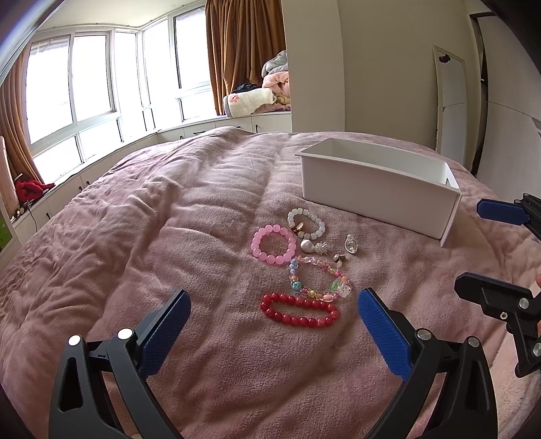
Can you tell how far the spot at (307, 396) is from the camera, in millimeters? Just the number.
145
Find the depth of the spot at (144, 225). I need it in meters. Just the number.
0.330
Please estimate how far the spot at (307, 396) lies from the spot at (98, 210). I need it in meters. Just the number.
0.657
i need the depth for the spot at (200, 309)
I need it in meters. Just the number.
0.213
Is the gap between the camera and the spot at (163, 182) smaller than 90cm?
Yes.
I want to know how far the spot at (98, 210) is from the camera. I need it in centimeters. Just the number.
44.6
